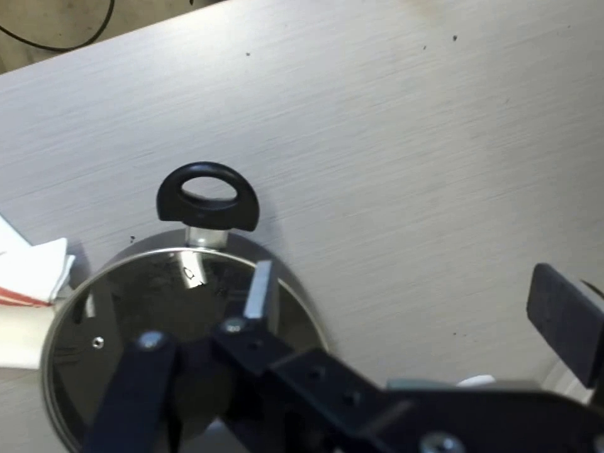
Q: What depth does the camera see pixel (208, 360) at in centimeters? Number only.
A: 11.2
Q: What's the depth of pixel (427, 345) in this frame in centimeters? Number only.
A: 52.0
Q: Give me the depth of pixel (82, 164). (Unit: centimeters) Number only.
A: 46.1
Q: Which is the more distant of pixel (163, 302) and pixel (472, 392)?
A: pixel (163, 302)
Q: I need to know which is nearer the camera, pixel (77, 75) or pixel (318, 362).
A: pixel (318, 362)
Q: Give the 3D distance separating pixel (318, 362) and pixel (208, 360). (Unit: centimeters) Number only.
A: 3.1
